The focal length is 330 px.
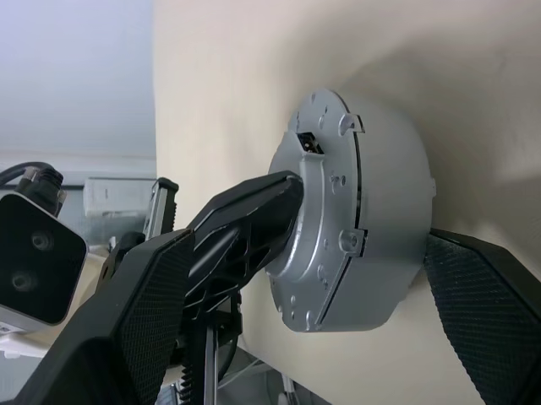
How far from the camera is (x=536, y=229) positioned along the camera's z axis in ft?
0.30

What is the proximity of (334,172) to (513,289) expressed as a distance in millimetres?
52

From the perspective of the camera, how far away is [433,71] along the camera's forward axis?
0.382 ft

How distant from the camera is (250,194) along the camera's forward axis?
0.367 ft

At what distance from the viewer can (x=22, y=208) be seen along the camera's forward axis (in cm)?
12.4

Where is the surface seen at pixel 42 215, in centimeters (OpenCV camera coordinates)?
(-8.8, 0.6, 13.0)

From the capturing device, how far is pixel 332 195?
0.326 feet

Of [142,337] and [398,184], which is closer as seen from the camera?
[142,337]

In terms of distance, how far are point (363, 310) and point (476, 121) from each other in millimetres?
69

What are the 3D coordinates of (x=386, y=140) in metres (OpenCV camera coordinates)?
(0.034, -0.017, 0.095)

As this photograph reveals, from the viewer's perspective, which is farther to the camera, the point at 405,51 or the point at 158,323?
the point at 405,51

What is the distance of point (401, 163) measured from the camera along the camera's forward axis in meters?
0.10

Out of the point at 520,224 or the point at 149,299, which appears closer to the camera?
the point at 149,299

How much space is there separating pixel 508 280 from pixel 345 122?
0.05 meters

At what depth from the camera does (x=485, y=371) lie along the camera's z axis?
0.07m

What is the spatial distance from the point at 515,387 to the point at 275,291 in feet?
0.28

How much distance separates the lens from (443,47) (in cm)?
11.3
